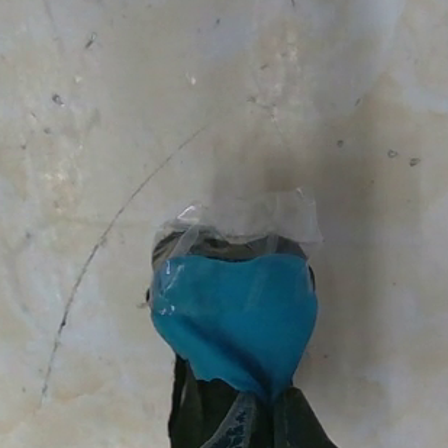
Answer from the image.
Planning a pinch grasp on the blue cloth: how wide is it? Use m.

0.034 metres

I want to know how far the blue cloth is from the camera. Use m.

0.130 metres

